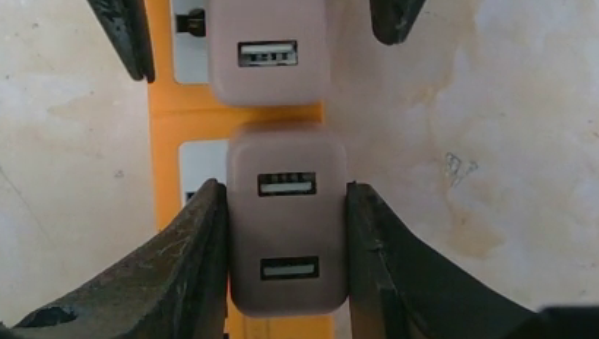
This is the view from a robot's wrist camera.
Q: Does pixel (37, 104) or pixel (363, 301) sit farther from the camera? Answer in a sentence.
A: Pixel (37, 104) lies farther out.
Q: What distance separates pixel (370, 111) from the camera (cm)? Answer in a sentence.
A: I'd say 21.1 centimeters.
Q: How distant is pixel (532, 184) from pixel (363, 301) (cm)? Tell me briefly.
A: 13.1 centimeters or so.
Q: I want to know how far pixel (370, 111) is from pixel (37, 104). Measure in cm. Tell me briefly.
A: Looks like 10.7 centimeters.
